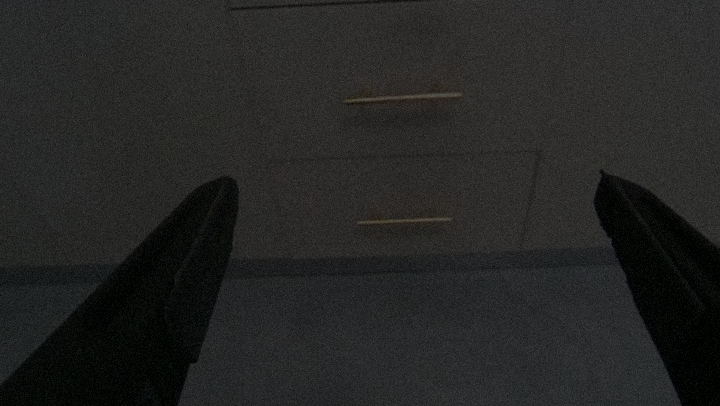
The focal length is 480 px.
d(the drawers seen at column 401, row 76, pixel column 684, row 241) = 54.8cm
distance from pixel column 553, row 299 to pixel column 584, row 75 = 39.1cm
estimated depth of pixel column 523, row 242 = 84.2cm
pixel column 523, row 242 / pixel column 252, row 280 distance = 49.7cm
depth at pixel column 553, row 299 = 80.4cm
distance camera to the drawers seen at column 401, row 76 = 61.1cm
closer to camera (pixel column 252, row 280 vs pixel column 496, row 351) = pixel column 496, row 351
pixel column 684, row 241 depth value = 9.0cm
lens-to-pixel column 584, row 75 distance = 60.3cm
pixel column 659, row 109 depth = 63.7cm
